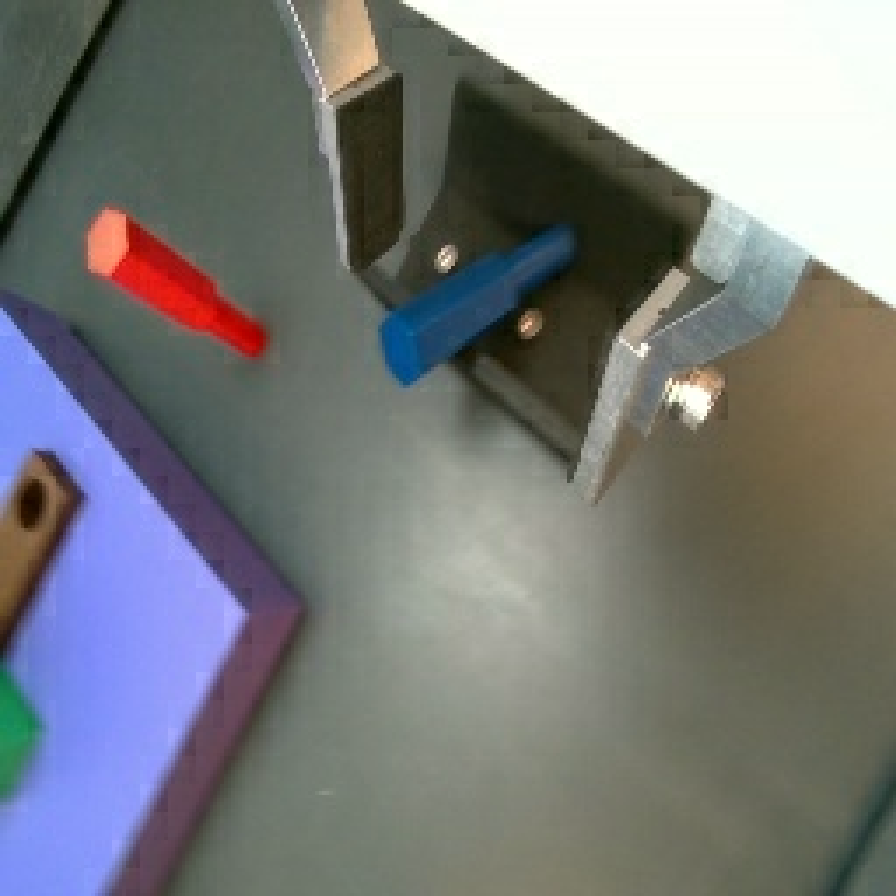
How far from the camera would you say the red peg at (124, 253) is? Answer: Around 21.6cm.
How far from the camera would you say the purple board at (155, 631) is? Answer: Around 24.6cm.
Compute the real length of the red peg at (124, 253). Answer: Best guess, 9.6cm.
